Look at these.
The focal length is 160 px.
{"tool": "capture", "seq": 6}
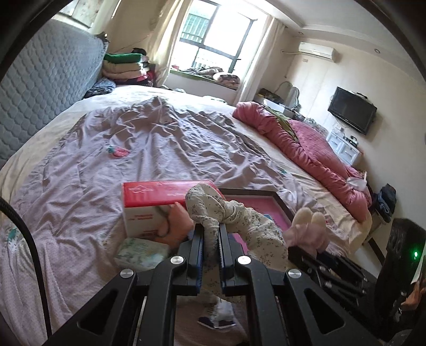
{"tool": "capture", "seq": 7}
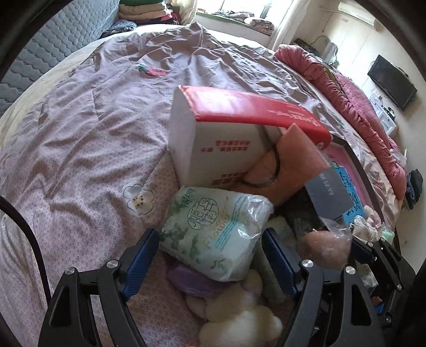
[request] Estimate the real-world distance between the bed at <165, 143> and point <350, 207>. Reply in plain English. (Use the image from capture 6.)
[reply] The 3D distance between the bed at <165, 143> and point <350, 207> comes to 0.961 m.
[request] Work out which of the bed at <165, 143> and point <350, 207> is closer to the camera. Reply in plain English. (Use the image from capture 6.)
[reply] Looking at the bed at <165, 143> and point <350, 207>, the camera sits closer to the bed at <165, 143>.
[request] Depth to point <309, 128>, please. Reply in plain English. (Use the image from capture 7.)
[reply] The distance from the camera to point <309, 128> is 0.138 m.
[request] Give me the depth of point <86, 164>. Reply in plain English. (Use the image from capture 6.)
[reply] The scene depth at point <86, 164> is 0.334 m.
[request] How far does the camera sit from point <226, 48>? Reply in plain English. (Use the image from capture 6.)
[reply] The distance between the lens and point <226, 48> is 2.685 m.
